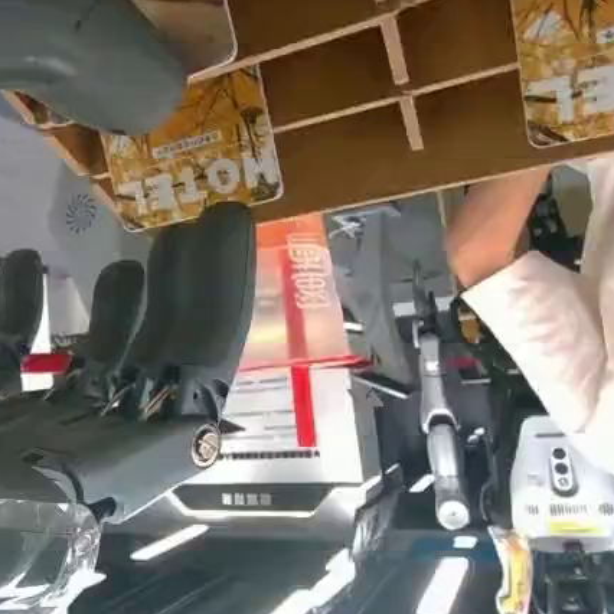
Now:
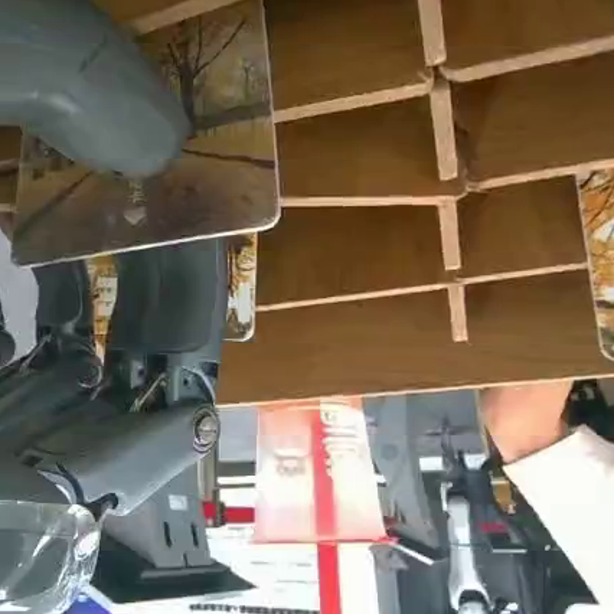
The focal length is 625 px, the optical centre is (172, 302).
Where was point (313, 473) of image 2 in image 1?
[285, 306]
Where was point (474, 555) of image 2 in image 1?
[443, 384]
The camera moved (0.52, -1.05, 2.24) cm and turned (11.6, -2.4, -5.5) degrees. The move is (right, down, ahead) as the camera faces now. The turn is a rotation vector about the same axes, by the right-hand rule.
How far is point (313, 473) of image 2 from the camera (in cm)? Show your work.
Match in image 1: (285, 306)
Lens distortion: small
Corrected for the turn = (285, 306) rotated by (-11.6, 2.4, 5.5) degrees = (308, 447)
Shift in y = 447 − 473 = -26 px
Pixels from centre = 447 − 302 = 145 px
Depth = (focal length × move down − pixels from centre × move ahead) / shift = (625 × (-1.05) − 145 × 2.24) / (-26) = (-656.25 − 324.8) / (-26) = -981.05 / (-26) = 37.7 cm
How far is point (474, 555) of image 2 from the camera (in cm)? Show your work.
Match in image 1: (443, 384)
Lens distortion: small
Corrected for the turn = (443, 384) rotated by (-11.6, 2.4, 5.5) degrees = (474, 551)
Shift in y = 551 − 555 = -4 px, too small to triangulate
Estimated depth ≈ 177.8 cm
